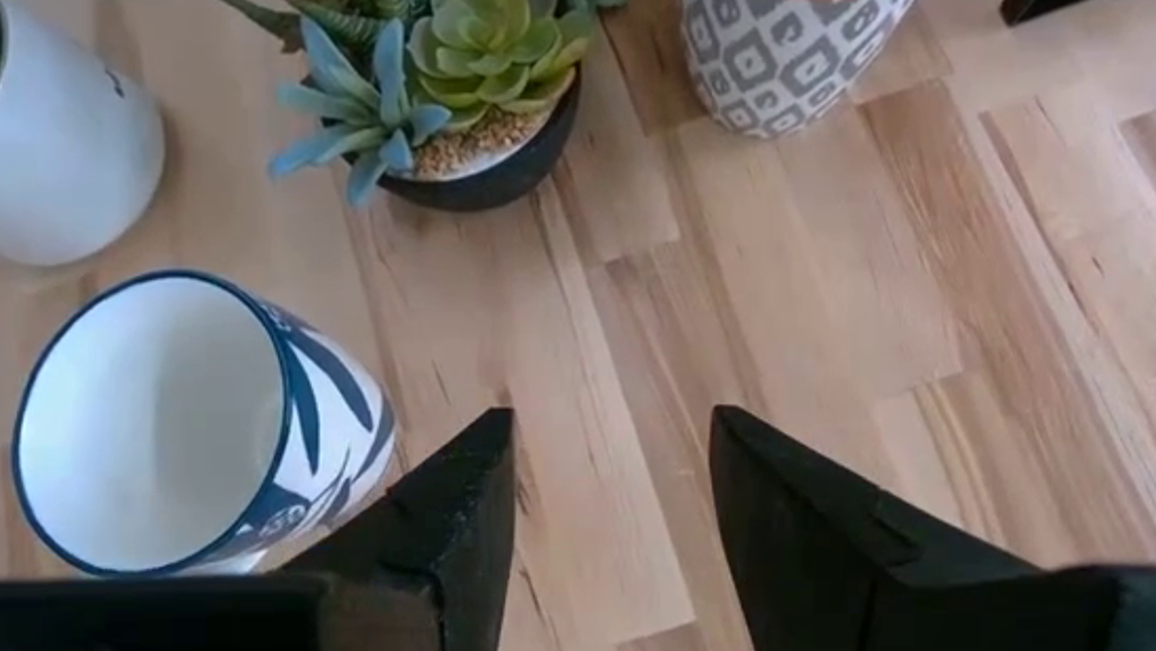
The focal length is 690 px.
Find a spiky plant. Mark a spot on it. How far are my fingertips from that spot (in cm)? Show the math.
Where the fingertips would meet: at (621, 436), depth: about 10.9 cm
Spiky plant: at (377, 125), depth: about 22.6 cm
Ahead = object depth - fingertip depth = 22.6 - 10.9 = 11.7 cm
Right of the fingertips: about -6.9 cm
Down from the fingertips: about -8.3 cm
Total distance = sqrt(ahead^2 + right^2 + down^2) = sqrt(11.7^2 + (-6.9)^2 + (-8.3)^2) = 15.9 cm
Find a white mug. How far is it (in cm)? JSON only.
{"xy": [17, 131], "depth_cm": 25.2}
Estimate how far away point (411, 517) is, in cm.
6.8
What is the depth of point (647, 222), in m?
0.291
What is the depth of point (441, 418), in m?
0.284
